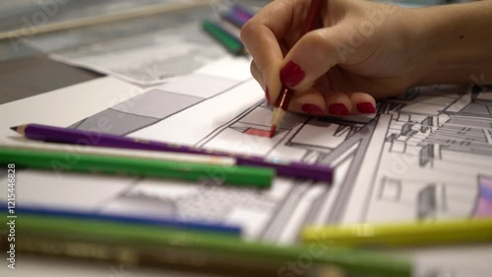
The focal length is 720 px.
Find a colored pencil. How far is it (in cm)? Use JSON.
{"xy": [210, 247], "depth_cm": 27.0}
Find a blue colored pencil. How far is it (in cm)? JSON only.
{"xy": [132, 220], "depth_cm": 28.4}
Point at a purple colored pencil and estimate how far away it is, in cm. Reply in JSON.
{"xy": [155, 145], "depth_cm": 33.8}
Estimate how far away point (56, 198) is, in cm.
30.9
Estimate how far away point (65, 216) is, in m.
0.287
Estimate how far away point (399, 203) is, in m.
0.311
